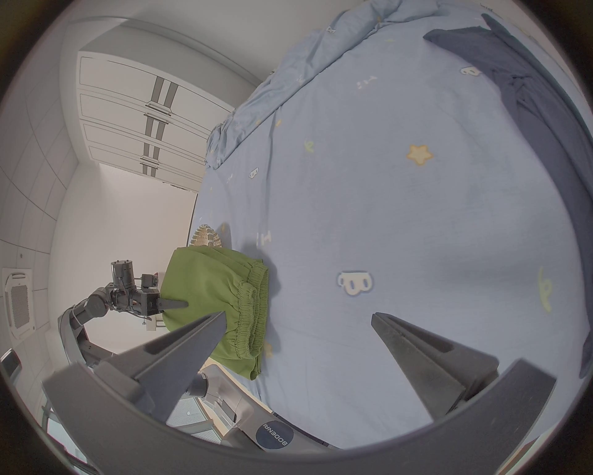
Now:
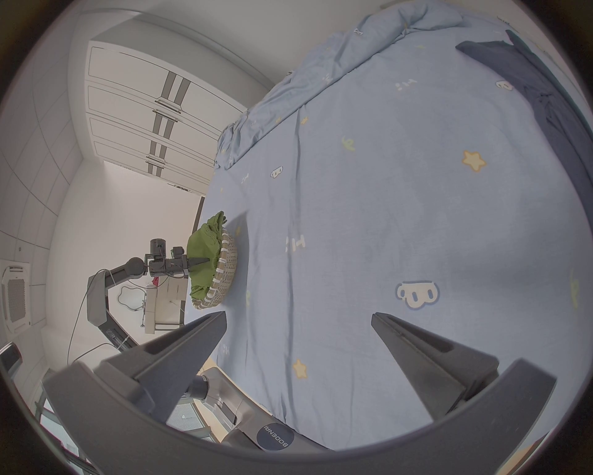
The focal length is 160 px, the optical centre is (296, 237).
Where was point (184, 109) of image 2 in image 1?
[174, 111]
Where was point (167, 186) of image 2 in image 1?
[162, 185]
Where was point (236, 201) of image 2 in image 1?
[222, 200]
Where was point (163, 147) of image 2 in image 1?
[156, 148]
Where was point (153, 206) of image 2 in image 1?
[149, 206]
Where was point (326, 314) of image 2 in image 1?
[285, 299]
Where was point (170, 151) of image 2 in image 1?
[162, 152]
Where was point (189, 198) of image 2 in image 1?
[185, 196]
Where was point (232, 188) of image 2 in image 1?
[219, 187]
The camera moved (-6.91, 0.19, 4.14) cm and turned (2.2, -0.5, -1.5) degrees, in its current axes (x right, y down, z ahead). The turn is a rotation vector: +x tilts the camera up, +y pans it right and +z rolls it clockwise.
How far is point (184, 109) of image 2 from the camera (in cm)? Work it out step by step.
Same point in image 1: (174, 111)
Lens distortion: too large to triangulate
Depth by eye ≈ 86.1 cm
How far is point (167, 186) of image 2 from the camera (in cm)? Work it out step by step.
Same point in image 1: (162, 185)
Lens distortion: too large to triangulate
Depth by eye ≈ 188.6 cm
